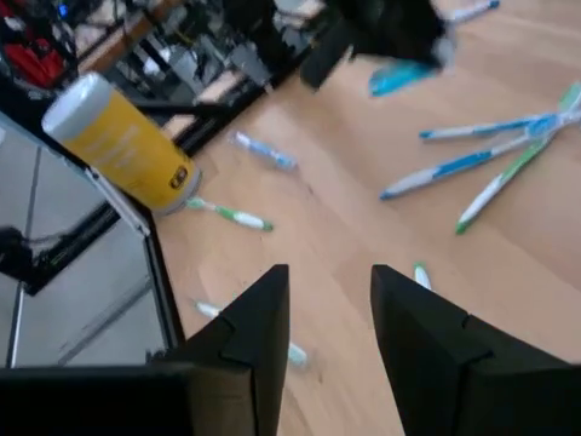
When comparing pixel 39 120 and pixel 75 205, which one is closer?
pixel 39 120

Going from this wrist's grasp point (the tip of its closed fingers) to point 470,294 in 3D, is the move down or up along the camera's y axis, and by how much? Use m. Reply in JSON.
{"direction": "down", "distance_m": 0.047}

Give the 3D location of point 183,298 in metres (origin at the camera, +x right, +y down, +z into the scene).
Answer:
(-0.142, 0.107, 0.523)

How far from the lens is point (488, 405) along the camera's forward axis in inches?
2.09

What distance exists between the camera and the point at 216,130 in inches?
28.27

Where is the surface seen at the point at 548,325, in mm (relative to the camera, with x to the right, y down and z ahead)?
(191, 79, 285)

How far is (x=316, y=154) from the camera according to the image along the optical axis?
53.8cm

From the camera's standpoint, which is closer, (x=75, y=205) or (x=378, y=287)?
(x=378, y=287)

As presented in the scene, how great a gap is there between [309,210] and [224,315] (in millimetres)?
414

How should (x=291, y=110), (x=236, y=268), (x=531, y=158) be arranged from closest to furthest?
(x=531, y=158) < (x=236, y=268) < (x=291, y=110)

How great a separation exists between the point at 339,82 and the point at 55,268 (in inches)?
24.37

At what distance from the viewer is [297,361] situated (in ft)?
1.238

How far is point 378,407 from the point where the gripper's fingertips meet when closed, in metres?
0.256

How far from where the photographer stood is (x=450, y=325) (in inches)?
2.73

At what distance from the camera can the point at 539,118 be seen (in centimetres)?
37.3

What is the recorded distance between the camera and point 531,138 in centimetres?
37.0

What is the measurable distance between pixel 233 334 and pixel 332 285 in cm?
34.8

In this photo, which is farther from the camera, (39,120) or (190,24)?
(190,24)

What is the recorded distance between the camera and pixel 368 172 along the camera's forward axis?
1.534 ft

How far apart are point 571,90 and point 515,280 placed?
20.9 centimetres

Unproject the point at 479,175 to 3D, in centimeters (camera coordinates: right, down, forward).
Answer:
(18.8, -4.3, 38.5)

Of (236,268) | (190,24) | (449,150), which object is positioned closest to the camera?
(449,150)

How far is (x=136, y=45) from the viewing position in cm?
169.2

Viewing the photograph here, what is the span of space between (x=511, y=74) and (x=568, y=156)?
13.7 cm

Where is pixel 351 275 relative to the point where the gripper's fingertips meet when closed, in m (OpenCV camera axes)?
(0.050, 0.041, 0.292)

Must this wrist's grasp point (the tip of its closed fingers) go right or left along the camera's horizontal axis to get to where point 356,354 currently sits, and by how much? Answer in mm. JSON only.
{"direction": "right", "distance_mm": 47}

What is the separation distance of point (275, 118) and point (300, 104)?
4.9 cm
